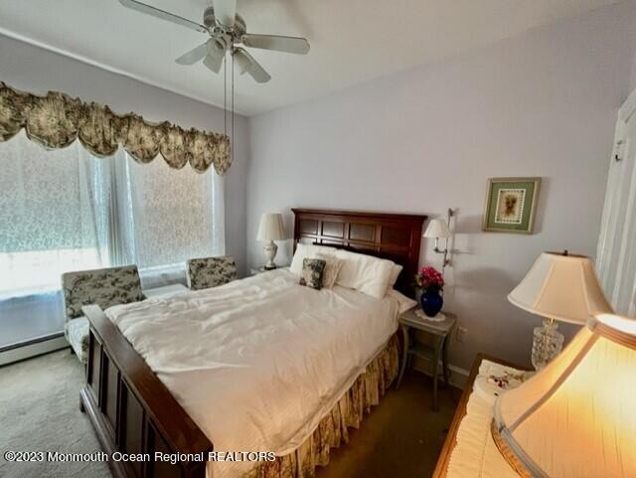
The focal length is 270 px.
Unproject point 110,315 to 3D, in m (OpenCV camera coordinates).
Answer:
(-1.45, 0.54, 1.87)

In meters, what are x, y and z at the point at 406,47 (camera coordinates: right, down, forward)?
(0.72, -1.56, 2.16)

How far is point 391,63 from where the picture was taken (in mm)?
2412

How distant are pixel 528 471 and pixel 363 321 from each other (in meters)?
1.52

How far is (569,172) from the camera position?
1837mm

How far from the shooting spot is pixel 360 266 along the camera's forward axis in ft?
8.42

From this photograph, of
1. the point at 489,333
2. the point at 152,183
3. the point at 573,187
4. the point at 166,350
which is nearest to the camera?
the point at 166,350

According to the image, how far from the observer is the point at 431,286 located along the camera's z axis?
85.0 inches

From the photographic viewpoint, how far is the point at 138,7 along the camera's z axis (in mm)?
1404

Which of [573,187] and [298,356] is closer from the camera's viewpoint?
[298,356]

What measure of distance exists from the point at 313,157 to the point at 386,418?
9.03 ft

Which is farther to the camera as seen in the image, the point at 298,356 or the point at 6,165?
the point at 6,165

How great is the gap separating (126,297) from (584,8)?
14.2ft

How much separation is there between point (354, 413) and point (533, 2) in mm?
2920

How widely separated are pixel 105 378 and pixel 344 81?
3173 mm

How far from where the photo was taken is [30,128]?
2254 mm

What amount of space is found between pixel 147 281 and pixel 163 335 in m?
1.99

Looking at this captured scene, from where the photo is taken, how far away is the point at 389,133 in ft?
8.71

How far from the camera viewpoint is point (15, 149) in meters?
2.31

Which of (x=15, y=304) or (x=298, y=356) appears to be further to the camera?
(x=15, y=304)

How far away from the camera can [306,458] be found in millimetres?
1444

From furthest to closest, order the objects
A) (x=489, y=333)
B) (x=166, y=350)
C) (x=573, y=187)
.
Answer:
1. (x=489, y=333)
2. (x=573, y=187)
3. (x=166, y=350)

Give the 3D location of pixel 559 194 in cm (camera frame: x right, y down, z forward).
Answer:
(171, -32, 188)
